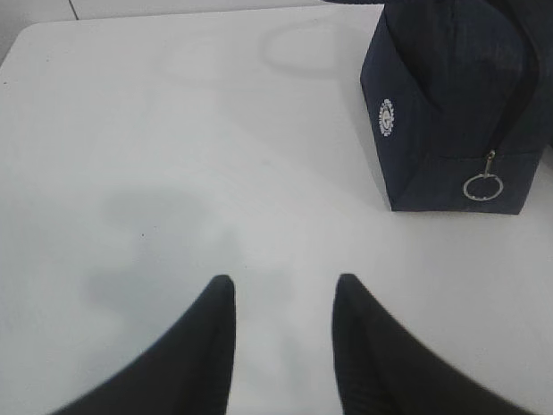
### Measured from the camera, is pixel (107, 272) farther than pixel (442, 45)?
yes

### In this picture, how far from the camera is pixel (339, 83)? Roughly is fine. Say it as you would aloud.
fifty-four centimetres

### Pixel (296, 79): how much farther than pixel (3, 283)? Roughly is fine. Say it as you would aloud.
fifteen centimetres

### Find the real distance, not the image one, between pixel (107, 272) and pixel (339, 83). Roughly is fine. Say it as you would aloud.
thirty-four centimetres

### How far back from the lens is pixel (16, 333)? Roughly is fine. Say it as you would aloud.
thirty-seven centimetres

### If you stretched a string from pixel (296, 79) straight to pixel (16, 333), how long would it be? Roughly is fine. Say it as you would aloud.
forty centimetres

